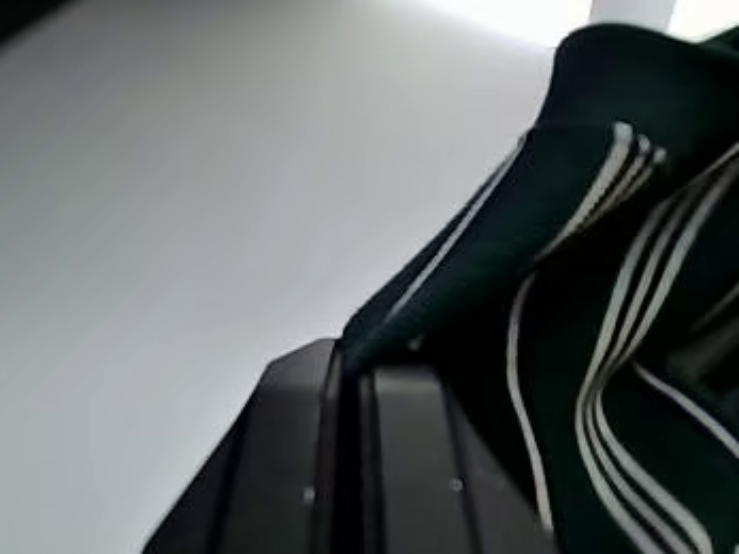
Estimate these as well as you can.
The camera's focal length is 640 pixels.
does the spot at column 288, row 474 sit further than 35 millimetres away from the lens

Yep

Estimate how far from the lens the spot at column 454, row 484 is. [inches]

Approx. 2.6 inches

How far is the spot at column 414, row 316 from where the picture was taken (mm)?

Approx. 91 millimetres

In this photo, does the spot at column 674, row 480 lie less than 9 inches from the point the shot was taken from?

Yep

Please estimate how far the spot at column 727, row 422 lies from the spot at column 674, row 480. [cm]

Approx. 1.9 centimetres

